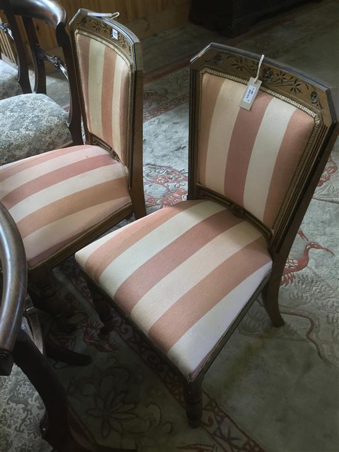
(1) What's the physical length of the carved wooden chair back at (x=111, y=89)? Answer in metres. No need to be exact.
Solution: approximately 0.5 m
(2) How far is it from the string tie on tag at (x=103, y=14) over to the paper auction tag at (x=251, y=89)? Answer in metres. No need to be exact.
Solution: approximately 0.5 m
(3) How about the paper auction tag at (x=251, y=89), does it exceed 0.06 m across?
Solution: no
